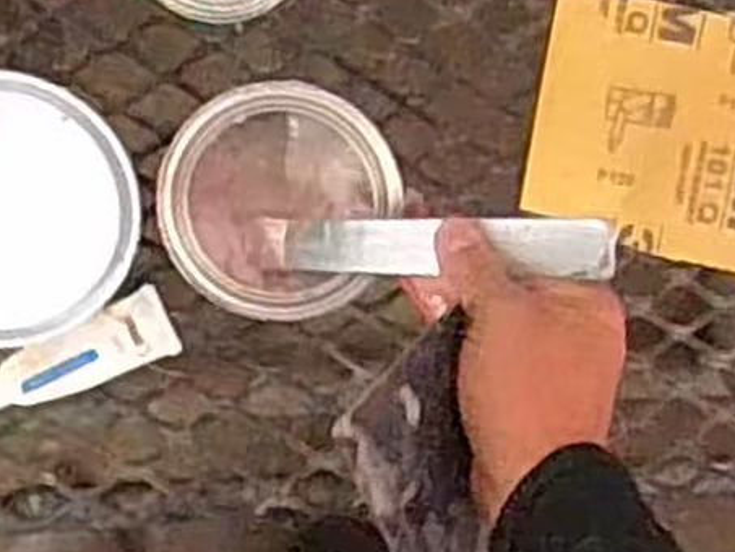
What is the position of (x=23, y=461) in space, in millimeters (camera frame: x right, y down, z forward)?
(-181, 99, 717)

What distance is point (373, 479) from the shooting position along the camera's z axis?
44.4 centimetres

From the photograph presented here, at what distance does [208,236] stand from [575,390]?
0.224m

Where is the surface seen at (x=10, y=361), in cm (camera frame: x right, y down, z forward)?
(-18.1, 4.4, 69.4)

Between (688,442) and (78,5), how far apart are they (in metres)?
0.410

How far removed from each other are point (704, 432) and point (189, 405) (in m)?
0.294

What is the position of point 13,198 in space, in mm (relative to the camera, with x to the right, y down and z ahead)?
(-160, -35, 622)

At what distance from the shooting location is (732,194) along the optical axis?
720 mm

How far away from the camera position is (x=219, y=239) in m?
0.632

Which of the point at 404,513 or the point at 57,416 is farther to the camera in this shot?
the point at 57,416

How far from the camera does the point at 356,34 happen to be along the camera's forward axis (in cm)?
70.9

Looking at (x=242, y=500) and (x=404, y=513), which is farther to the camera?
(x=242, y=500)

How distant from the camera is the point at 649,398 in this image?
73.8cm

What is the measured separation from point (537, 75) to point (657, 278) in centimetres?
13.4

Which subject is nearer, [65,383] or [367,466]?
[367,466]

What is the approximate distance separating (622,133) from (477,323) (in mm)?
257

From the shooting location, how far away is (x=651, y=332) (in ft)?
2.410

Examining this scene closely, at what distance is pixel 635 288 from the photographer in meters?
0.731

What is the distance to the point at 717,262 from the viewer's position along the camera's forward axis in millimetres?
727

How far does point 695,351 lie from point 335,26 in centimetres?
27.2

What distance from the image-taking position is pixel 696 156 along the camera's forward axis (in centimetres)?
71.7
